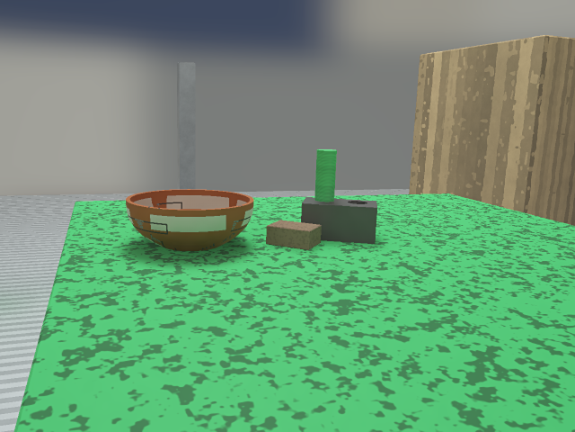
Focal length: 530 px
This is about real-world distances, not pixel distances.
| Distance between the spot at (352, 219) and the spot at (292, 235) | 81 millimetres |
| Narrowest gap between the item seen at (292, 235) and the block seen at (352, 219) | 7 millimetres |
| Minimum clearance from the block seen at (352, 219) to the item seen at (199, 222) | 61 millimetres |
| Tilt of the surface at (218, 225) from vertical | 16 deg |
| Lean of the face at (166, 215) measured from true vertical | 4 deg |
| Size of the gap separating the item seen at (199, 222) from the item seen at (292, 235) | 20 millimetres |
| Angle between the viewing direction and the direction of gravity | 79 deg |
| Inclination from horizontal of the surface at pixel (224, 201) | 81 deg |
